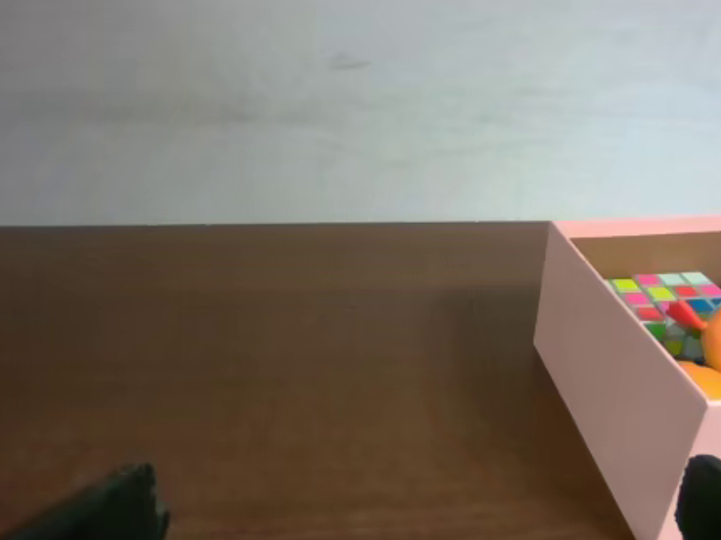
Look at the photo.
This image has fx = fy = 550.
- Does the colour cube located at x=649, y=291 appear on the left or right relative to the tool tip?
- right
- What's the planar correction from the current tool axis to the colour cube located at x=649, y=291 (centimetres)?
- right: 15.7 centimetres, down: 9.3 centimetres
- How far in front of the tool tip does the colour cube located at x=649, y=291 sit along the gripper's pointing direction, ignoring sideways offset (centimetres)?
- 27.2 centimetres
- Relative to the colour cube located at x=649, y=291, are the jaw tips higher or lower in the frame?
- lower
